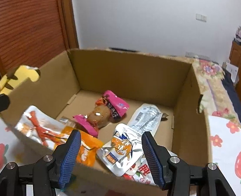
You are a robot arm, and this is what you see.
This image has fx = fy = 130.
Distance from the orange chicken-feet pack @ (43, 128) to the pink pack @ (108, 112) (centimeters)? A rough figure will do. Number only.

14

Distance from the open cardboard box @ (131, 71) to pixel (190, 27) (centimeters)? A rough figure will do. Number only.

183

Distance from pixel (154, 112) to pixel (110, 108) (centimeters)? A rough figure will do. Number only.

9

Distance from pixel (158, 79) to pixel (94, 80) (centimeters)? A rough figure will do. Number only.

16

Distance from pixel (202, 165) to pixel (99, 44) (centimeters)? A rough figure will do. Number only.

227

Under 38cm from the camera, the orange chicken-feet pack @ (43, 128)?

Yes.

